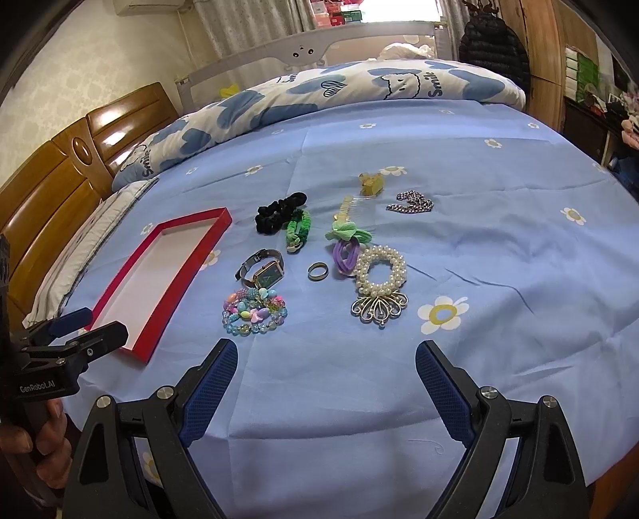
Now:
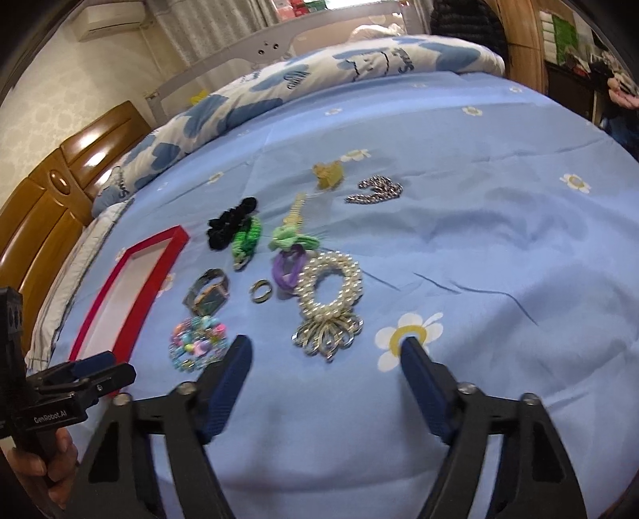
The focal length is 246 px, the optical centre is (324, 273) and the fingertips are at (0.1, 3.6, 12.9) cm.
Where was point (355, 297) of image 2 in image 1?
[402, 281]
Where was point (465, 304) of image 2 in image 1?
[483, 293]
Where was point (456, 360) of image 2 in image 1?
[479, 328]
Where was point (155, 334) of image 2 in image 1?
[200, 302]
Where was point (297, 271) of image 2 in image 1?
[354, 257]
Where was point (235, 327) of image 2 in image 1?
[293, 299]
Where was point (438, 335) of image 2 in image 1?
[466, 310]
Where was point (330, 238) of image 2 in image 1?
[377, 236]
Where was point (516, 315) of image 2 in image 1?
[520, 305]
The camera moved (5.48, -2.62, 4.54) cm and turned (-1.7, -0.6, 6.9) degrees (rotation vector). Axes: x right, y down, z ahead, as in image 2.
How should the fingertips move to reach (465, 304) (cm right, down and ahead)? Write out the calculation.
In image 1: (483, 293)
Lens distortion: too large to triangulate
Estimated depth: about 14.3 cm
Right of the camera: about 9.3 cm
Down from the camera: about 2.0 cm
From the fingertips = (right, down, depth) - fingertips = (9.3, 2.0, 14.3) - (0.1, 3.6, 12.9) = (9.2, -1.6, 1.4) cm
Between the fingers? no
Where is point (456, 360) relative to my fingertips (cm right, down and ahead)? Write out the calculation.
In image 1: (479, 328)
Lens distortion: too large to triangulate
Estimated depth: about 12.3 cm
Right of the camera: about 7.8 cm
Down from the camera: about 5.1 cm
From the fingertips = (right, down, depth) - fingertips = (7.8, 5.1, 12.3) - (0.1, 3.6, 12.9) = (7.7, 1.5, -0.6) cm
Between the fingers? no
